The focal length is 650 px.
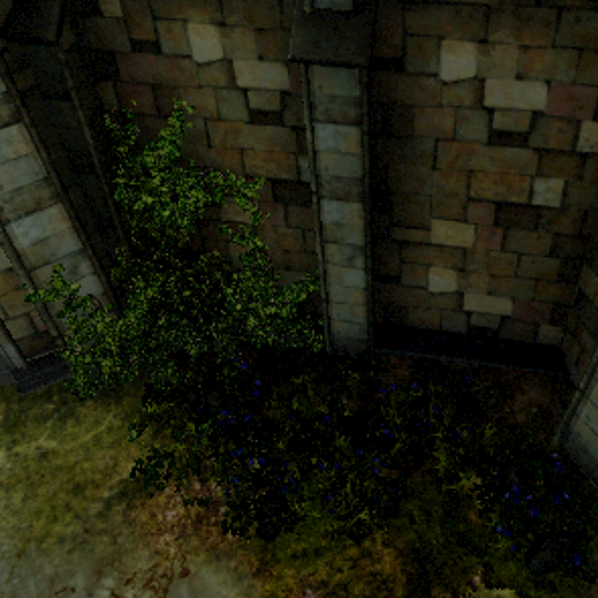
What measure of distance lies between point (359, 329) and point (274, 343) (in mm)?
1493

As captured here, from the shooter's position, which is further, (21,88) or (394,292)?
(394,292)

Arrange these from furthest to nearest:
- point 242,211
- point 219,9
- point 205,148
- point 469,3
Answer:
point 242,211 → point 205,148 → point 219,9 → point 469,3

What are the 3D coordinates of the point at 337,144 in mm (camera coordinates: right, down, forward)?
(476, -1873, 7546)

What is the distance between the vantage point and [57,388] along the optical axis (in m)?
10.9

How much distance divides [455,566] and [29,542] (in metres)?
5.33

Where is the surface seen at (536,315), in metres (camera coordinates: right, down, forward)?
(3.52, 0.20, 9.38)

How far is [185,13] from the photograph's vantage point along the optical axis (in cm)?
743

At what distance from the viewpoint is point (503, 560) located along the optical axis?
8.29m

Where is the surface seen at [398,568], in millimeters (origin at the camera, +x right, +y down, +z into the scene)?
(1266, 3157, 8430)

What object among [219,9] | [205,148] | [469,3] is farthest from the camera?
[205,148]

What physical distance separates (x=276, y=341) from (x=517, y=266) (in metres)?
3.96

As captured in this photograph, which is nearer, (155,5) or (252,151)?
(155,5)

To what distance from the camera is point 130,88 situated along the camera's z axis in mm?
8447

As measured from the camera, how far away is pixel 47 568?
907 centimetres

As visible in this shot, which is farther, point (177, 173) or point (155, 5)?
point (177, 173)

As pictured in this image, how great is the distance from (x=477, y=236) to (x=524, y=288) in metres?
1.15

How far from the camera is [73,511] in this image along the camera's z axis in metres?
9.46

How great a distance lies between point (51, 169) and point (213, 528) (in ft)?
16.2

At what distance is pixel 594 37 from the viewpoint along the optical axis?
625cm

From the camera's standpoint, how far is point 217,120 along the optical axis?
8436 mm

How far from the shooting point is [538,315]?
9.37 meters

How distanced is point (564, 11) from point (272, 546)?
23.7 feet
